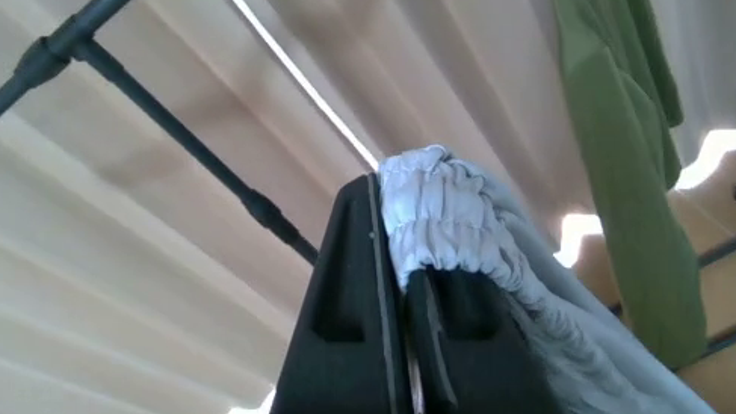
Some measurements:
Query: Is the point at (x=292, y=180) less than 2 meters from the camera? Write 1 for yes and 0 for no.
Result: 1
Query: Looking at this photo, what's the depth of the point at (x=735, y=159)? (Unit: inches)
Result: 45.5
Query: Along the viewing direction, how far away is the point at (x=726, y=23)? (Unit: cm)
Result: 89.8
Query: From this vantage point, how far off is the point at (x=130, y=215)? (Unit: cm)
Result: 86.6
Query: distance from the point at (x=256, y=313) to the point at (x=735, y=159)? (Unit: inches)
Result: 45.6
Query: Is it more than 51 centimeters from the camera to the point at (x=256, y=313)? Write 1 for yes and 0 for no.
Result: 1
